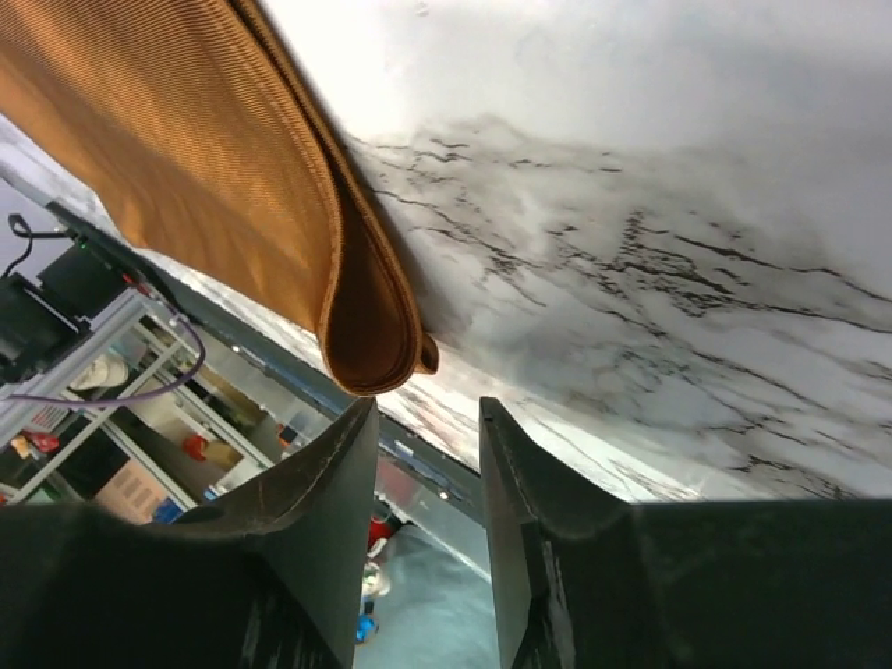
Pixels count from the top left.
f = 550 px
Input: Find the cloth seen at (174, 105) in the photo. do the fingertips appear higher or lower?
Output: In the photo, the fingertips appear lower than the cloth seen at (174, 105).
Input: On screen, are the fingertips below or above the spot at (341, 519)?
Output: The fingertips appear above the spot at (341, 519) in the image.
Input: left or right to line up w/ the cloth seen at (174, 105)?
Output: I'd say left.
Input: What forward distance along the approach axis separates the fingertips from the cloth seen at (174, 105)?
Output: 5.4 cm forward.
